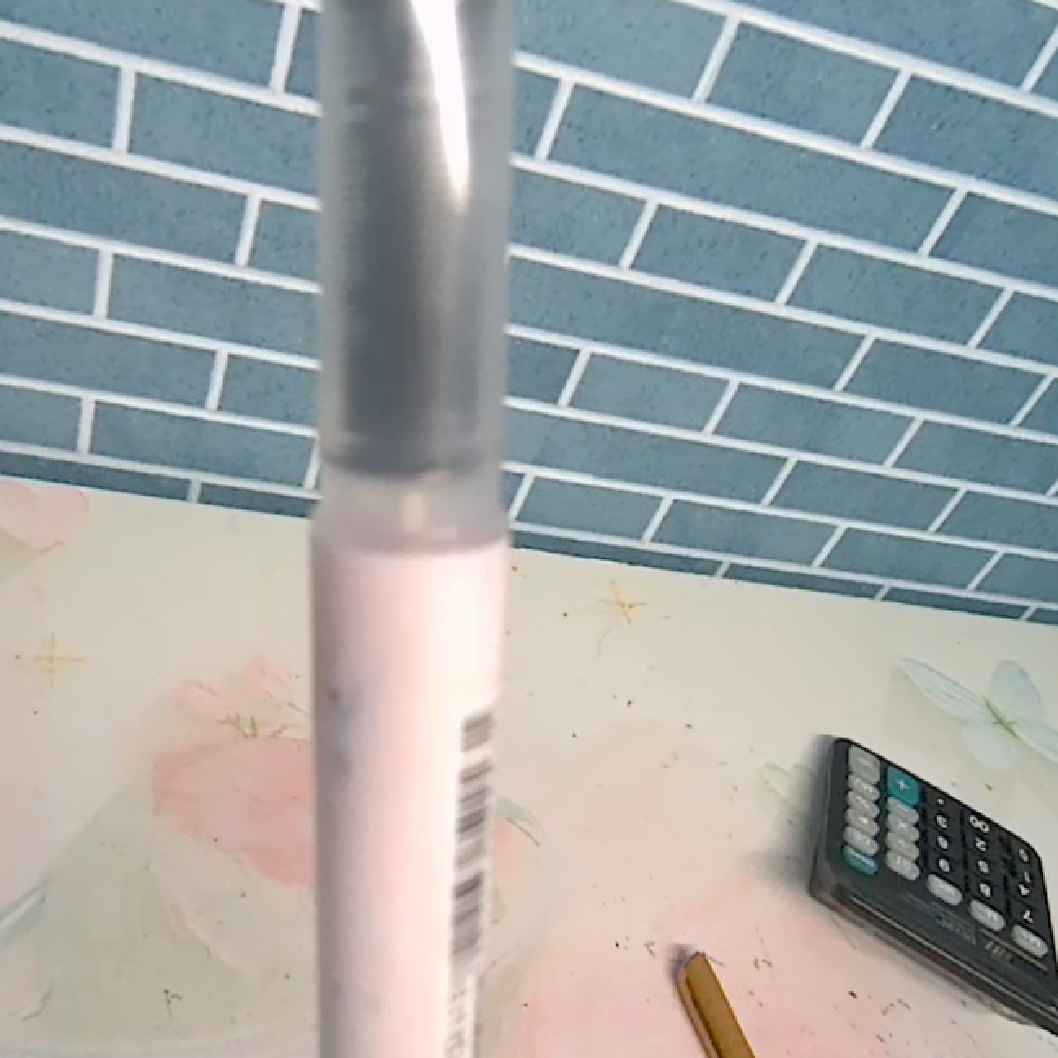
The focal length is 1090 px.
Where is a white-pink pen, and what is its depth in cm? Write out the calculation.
Position in the image: (424, 840)
Edges: (318, 502), (501, 503)
Apparent size = √((501 − 318)² + (503 − 502)²) = 183 px
Physical size ≈ 1.1 cm
Distance = focal length × physical size / apparent size = 1090 × 1.1 / 183 = 6.6 cm
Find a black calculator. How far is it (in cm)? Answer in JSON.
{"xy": [925, 868], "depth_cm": 54.2}
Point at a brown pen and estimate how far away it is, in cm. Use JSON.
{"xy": [708, 1003], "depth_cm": 47.0}
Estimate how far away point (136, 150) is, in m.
0.493
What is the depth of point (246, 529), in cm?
60.8
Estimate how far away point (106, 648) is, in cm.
52.3
